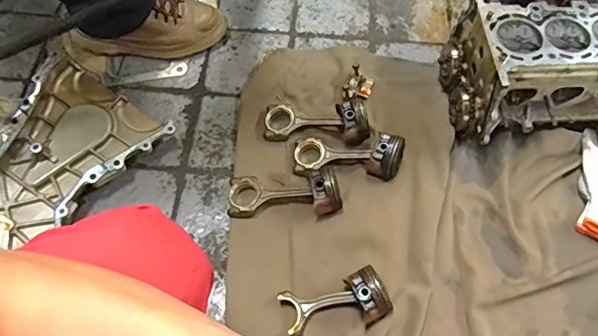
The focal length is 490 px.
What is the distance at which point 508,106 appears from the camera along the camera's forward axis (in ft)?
2.44

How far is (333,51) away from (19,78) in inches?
21.37

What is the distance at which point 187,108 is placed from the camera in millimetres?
849

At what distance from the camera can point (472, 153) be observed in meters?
0.80

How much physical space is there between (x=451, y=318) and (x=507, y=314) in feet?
0.28

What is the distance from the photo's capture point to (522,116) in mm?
754

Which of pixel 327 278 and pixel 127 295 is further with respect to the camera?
pixel 327 278

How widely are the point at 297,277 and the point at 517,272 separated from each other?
32.7 centimetres

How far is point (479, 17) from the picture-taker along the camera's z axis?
28.65 inches

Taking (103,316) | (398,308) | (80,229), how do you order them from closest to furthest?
(103,316)
(80,229)
(398,308)

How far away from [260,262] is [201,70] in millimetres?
365

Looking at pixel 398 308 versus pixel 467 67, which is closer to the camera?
pixel 398 308

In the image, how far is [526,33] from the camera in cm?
70.4

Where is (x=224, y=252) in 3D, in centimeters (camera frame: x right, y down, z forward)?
(-11.0, 12.5, 74.0)

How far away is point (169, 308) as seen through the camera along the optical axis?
0.36m

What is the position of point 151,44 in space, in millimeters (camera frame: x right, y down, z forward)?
(-256, -215, 862)

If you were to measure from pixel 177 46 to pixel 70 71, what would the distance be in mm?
179

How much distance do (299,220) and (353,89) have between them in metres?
0.25

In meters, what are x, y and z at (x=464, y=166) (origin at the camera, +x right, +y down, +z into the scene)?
(0.270, -0.003, 0.789)

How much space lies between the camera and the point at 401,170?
0.79 meters

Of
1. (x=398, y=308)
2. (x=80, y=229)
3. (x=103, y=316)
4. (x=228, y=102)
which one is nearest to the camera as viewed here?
(x=103, y=316)

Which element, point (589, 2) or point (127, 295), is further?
point (589, 2)

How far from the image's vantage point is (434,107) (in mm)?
826
